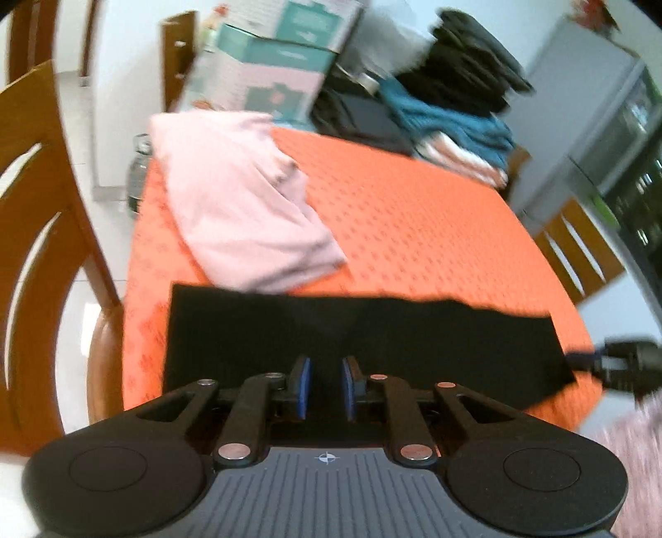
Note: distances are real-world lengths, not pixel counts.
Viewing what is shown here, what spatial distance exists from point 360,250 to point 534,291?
0.38 m

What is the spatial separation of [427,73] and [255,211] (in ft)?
2.10

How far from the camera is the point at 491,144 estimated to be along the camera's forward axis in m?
0.63

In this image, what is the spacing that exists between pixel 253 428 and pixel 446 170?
725 millimetres

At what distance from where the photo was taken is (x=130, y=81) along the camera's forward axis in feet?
2.60

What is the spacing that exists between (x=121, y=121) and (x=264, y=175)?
1.13 m

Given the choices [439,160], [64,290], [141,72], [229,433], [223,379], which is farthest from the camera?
[141,72]

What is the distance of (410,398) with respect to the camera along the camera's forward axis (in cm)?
8.4

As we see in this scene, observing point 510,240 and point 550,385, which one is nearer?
point 550,385

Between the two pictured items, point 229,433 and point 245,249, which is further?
point 245,249

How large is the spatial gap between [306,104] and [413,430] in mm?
548

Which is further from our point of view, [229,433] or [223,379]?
[223,379]

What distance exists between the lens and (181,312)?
0.20 meters

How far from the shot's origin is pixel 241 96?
392 millimetres

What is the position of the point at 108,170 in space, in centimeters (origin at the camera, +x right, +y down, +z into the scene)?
(-96.7, -51.8, 104.9)

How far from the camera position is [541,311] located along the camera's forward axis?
0.46m

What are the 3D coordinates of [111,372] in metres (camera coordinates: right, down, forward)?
(-0.387, 0.153, 0.443)

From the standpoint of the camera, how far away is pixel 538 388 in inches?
11.36

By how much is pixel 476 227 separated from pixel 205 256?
1.578 feet

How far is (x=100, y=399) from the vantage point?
41.3 centimetres

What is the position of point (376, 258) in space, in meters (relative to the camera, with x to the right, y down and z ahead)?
(0.057, -0.033, 0.350)

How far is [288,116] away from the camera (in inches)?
18.87

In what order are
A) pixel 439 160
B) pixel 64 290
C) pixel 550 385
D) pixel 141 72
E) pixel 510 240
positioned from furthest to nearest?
pixel 141 72
pixel 439 160
pixel 510 240
pixel 64 290
pixel 550 385
